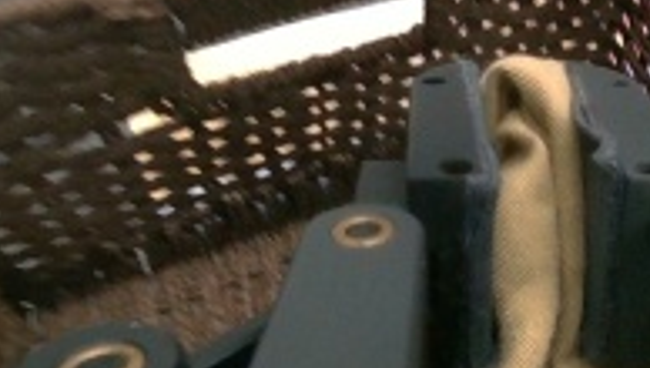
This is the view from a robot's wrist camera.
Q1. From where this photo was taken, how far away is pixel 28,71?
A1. approximately 22 cm

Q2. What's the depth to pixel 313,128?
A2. approximately 28 cm

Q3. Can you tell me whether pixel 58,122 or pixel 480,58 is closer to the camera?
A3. pixel 58,122

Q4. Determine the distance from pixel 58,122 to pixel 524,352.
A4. approximately 19 cm

